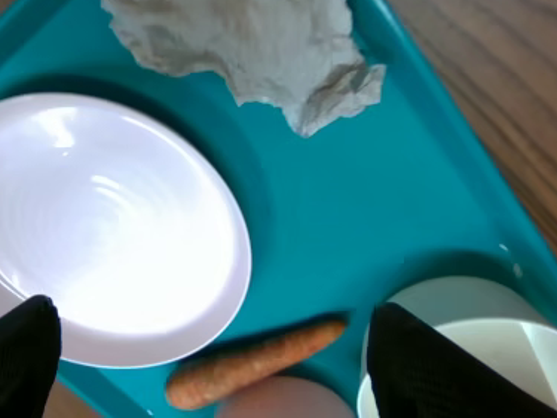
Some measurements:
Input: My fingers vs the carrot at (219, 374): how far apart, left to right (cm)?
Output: 0.3 to the right
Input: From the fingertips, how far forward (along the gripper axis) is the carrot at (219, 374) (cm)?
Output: 13.8
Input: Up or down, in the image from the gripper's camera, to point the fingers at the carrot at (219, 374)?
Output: down
